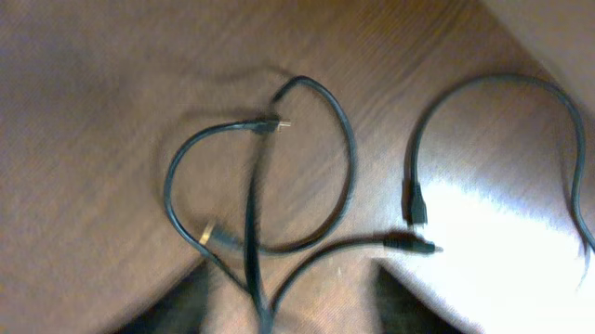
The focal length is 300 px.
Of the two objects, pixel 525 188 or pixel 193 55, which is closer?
pixel 193 55

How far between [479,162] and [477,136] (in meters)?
0.024

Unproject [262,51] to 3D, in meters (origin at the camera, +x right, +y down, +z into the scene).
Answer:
(-0.027, -0.097, 0.256)

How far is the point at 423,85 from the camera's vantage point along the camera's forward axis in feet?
0.877

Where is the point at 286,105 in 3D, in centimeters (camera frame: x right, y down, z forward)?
(-0.7, -5.3, 26.3)

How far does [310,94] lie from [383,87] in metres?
0.065

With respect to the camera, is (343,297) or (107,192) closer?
(107,192)

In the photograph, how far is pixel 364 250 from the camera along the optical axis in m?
0.281

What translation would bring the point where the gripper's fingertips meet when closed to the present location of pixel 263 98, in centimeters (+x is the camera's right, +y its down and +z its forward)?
(-2.7, -9.3, 16.6)

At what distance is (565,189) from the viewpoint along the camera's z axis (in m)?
0.286

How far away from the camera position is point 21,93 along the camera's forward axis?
0.248m

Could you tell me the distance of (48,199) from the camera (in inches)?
10.22

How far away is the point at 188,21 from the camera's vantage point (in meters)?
0.250

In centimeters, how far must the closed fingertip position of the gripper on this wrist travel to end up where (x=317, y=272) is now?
19.8

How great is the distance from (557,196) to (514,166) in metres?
0.054

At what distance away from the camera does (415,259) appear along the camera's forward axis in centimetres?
28.5

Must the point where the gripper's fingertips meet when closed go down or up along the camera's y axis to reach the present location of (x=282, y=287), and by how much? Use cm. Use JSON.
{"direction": "down", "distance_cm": 7.8}

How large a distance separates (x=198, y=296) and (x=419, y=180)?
249 millimetres

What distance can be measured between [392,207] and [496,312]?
155 millimetres

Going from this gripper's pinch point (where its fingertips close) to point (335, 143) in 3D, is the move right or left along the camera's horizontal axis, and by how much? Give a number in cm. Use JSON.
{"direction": "right", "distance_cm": 3.6}

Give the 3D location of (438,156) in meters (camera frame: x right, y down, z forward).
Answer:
(0.131, -0.009, 0.275)

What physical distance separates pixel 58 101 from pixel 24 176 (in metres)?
0.072

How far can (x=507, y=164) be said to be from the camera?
0.917 feet

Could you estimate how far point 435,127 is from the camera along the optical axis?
27.2 cm
